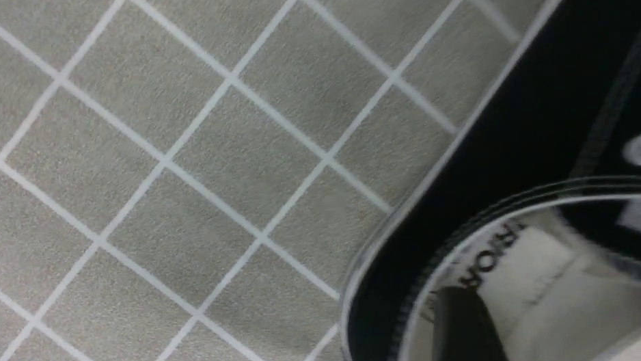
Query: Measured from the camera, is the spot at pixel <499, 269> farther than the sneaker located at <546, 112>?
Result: yes
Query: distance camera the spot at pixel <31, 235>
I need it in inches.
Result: ~9.6 in
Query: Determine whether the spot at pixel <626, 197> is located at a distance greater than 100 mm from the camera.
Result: yes
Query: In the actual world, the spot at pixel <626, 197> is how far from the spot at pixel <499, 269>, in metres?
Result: ~0.071 m
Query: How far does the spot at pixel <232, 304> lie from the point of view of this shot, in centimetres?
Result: ~25.0 cm
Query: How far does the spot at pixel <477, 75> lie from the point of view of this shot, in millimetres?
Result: ~240 mm
